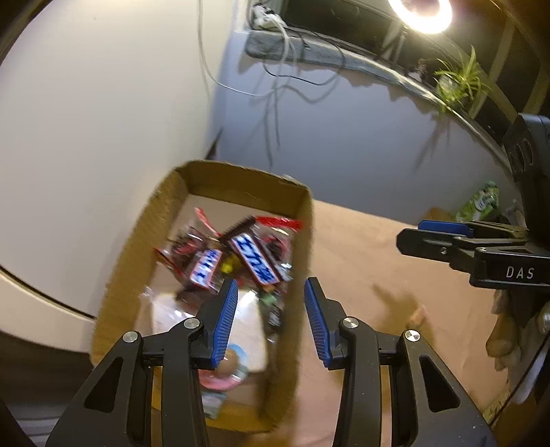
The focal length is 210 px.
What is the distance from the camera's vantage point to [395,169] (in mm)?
656

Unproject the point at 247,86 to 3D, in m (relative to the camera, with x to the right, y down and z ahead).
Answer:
(-0.068, -0.399, 0.496)

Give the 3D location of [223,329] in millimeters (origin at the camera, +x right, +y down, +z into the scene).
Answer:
(-20, 43, 82)

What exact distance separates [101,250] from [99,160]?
9.5 centimetres

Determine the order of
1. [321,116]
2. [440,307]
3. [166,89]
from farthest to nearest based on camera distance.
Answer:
[321,116] → [440,307] → [166,89]

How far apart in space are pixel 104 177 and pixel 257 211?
19.5 cm

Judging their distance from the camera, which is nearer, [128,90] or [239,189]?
[128,90]

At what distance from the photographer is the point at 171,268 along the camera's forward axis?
21.8 centimetres

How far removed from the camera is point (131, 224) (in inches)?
9.20

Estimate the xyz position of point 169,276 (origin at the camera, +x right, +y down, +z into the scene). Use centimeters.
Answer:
(-11.3, 5.3, 21.3)

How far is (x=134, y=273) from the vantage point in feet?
0.573

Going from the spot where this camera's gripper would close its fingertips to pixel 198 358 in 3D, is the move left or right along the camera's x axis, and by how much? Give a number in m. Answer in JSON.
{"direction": "left", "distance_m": 0.026}

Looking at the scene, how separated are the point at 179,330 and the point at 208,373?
0.332 feet

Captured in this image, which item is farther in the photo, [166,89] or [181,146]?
[181,146]

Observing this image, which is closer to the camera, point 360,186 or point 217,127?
point 217,127

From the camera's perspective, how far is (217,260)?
0.614ft

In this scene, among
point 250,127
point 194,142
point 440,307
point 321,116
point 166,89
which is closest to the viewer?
point 166,89

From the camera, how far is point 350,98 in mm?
486

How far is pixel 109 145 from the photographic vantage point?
0.155 m

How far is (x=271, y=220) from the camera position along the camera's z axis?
0.758ft

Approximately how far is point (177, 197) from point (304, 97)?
470mm

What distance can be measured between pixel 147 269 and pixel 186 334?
0.539ft

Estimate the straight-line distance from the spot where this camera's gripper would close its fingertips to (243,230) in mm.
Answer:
77

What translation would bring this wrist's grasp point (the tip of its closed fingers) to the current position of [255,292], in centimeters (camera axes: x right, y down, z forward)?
(-1.4, 2.3, 5.7)

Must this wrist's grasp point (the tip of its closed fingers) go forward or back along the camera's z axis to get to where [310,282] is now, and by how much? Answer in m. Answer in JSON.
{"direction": "back", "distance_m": 0.021}

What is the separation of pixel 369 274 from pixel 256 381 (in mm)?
194

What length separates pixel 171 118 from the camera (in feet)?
0.905
